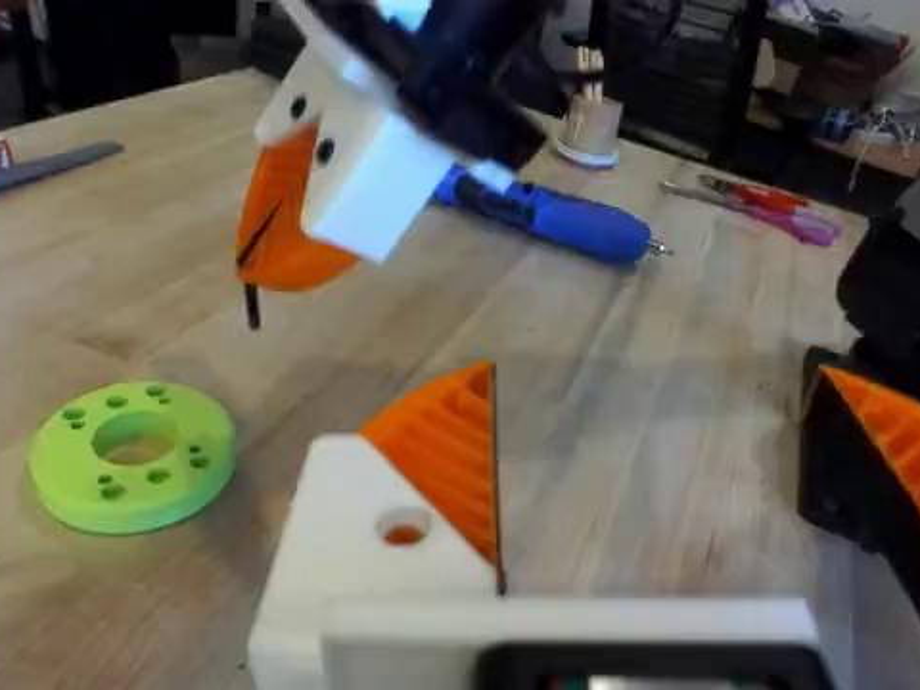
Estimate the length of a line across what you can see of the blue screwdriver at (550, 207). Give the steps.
True size ≈ 4.4 cm
Opposite edges: (540, 238), (556, 190)
Apparent size = √((556 − 540)² + (238 − 190)²) = 51 px
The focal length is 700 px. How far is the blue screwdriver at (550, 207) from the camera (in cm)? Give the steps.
Distance from the camera = focal length × true size ÷ apparent size = 700 × 4.4 ÷ 51 = 60.4 cm
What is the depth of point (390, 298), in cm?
51.3
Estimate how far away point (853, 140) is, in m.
1.620
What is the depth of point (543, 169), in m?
0.784
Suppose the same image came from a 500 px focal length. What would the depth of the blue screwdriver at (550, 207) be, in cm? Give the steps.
Distance from the camera = focal length × true size ÷ apparent size = 500 × 4.4 ÷ 51 = 43.1 cm
